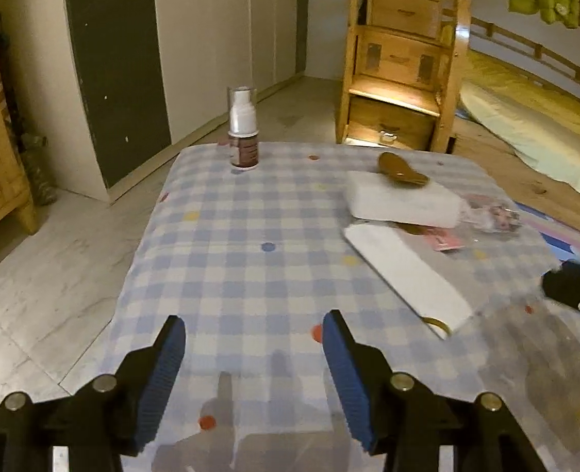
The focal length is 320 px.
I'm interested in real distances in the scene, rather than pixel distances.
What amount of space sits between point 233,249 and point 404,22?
1931 millimetres

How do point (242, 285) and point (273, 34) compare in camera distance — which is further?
point (273, 34)

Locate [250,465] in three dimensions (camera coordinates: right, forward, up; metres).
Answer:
(-0.017, 0.131, -0.117)

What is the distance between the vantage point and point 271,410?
0.157 meters

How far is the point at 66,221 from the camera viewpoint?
36.25 inches

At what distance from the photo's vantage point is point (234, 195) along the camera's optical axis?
31.5 centimetres

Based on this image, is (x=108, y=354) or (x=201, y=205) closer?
(x=108, y=354)

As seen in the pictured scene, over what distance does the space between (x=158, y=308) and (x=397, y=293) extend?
176 mm

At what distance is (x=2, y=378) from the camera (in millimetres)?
468

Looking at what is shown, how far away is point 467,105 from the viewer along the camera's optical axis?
1062 millimetres

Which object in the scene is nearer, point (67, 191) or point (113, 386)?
point (113, 386)

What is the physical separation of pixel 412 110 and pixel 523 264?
1234mm

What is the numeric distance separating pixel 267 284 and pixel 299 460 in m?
0.126

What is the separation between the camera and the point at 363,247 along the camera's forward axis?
10.32 inches

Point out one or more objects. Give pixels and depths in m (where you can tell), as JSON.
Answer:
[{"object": "spray bottle", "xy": [243, 128], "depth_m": 0.328}, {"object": "white foam block", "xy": [401, 206], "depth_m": 0.257}, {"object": "bunk bed", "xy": [538, 104]}, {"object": "flat white envelope", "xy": [407, 269], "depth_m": 0.247}, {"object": "brown card scrap", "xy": [401, 168]}, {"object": "blue checked cloth", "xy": [254, 269], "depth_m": 0.239}]

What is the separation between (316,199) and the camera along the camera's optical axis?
31.5 cm

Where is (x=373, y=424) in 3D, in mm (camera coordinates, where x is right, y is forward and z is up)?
(22, 67, -46)

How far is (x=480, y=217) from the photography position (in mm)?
300
